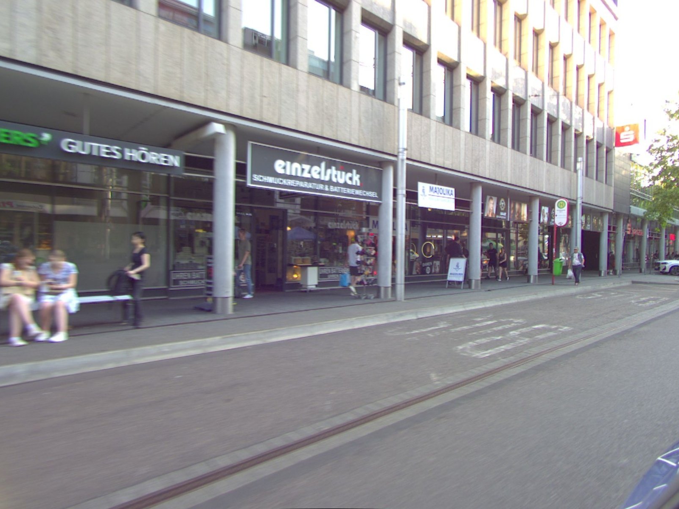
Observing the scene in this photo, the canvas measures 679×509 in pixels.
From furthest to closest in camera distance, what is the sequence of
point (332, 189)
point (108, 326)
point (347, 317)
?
point (332, 189), point (347, 317), point (108, 326)

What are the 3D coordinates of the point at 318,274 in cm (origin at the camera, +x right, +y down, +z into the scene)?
(-69, 62, 1383)

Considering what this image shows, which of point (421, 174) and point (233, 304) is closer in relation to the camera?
point (233, 304)

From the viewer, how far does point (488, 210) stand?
1615cm

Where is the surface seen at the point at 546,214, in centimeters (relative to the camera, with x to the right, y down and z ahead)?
(962, -179, 1975)

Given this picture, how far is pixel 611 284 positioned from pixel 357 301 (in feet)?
45.9

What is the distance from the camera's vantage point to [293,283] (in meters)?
13.8

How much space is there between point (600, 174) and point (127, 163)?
2580 cm

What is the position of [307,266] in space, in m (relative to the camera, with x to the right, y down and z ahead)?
(-1.05, 0.37, 13.54)

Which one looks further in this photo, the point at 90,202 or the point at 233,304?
the point at 90,202

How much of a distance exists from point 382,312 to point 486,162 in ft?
29.5

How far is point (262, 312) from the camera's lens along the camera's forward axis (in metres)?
9.00

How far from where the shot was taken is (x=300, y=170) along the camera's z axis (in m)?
10.1

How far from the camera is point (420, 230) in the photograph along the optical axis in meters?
23.6

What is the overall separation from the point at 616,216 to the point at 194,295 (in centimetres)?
3211

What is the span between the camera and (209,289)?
9.30 m

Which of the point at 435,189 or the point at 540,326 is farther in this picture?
the point at 435,189

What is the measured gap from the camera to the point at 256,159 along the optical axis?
30.3 feet

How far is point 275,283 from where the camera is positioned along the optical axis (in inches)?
612

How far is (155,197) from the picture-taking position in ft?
36.3

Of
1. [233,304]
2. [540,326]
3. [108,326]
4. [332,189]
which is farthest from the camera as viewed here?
[332,189]

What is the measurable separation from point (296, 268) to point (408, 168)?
4.83 meters

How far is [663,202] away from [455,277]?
58.2 feet
